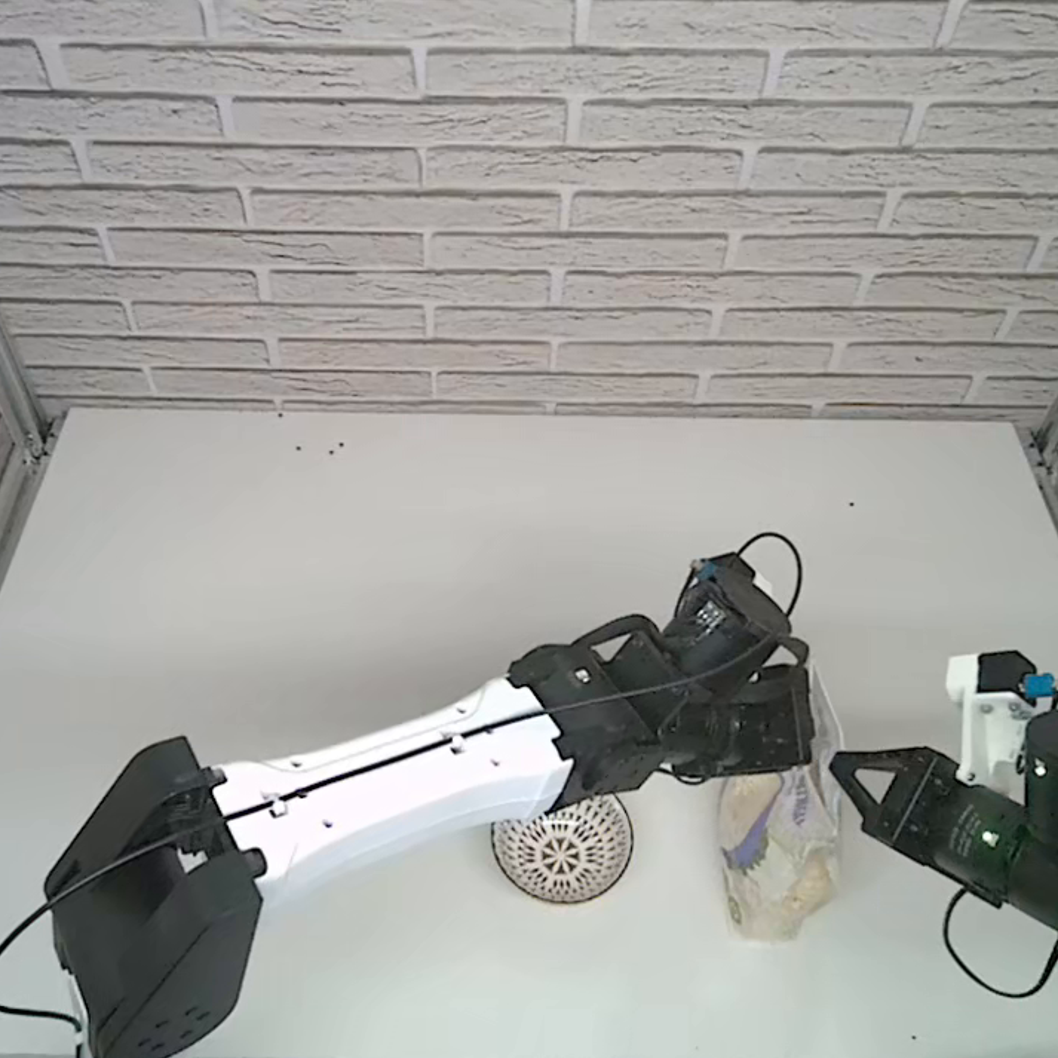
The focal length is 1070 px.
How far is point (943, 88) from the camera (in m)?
0.951
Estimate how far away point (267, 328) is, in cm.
115.2
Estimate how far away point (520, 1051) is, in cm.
83.1
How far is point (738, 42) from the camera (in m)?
0.913
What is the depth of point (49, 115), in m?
0.971
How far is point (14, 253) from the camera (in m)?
1.085
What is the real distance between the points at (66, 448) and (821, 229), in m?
0.857
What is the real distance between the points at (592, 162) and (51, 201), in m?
0.521
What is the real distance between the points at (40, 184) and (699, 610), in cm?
79.3
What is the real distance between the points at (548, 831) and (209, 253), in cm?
65.0
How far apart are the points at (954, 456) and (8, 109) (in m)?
1.038
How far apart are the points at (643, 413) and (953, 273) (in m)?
0.353
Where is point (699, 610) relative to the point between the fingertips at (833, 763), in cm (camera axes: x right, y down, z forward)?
-12.6, -11.9, -16.1
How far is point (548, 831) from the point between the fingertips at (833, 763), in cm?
26.0
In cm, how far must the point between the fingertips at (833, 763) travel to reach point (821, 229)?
56.2
